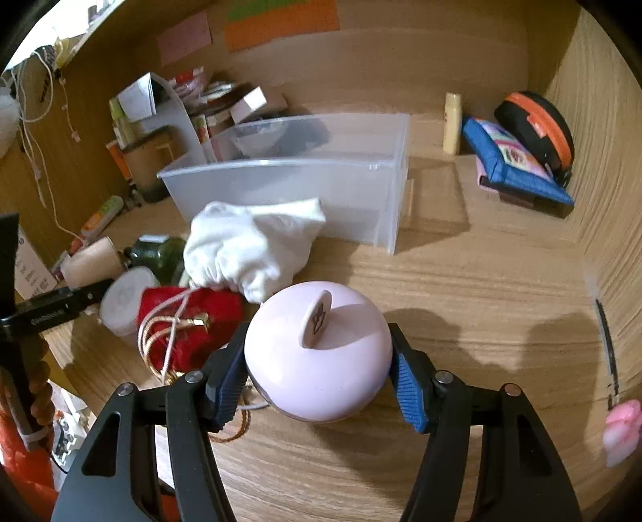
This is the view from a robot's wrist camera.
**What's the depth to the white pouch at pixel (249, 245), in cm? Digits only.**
14.3

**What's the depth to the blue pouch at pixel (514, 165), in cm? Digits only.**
18.2

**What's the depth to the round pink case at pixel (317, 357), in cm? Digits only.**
8.2

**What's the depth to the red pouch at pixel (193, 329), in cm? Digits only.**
13.2

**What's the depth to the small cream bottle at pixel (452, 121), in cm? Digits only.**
27.9

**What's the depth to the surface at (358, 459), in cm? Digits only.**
9.5

